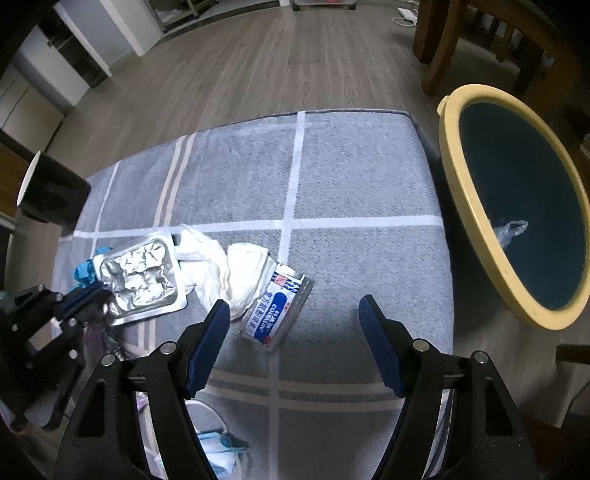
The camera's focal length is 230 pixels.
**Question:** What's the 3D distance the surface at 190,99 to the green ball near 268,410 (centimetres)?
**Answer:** no green ball in this image

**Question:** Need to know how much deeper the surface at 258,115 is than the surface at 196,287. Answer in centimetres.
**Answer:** 33.4

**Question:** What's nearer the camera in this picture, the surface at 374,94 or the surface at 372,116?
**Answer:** surface at 372,116

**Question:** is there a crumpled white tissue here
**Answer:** yes

